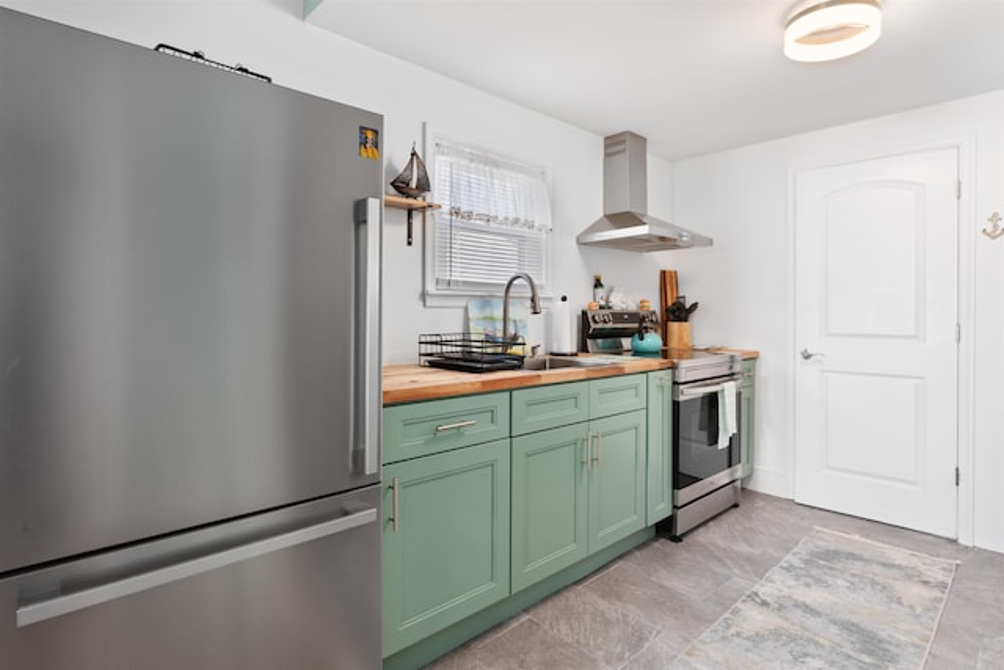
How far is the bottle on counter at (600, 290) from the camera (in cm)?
346.2
